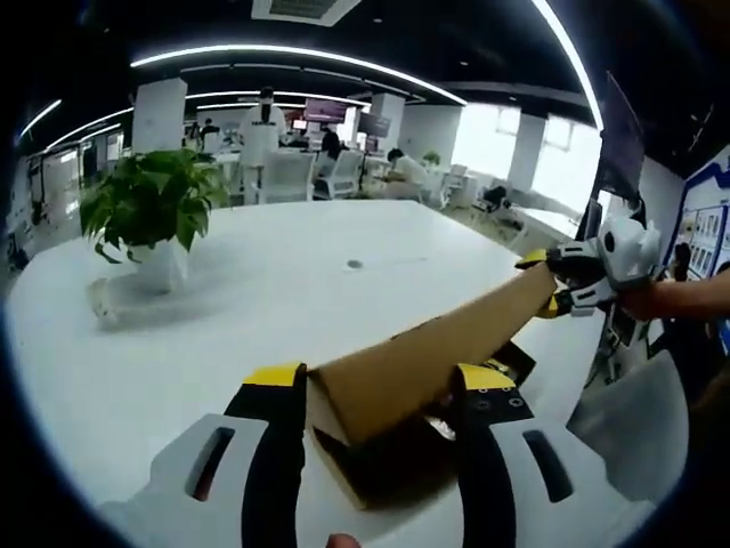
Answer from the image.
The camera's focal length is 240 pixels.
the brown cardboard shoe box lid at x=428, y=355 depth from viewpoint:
0.120 meters
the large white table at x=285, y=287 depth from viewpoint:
0.499 meters
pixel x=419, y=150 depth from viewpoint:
6.182 meters
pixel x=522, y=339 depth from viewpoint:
0.451 meters
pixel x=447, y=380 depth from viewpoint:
0.113 meters
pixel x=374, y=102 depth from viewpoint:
5.766 meters
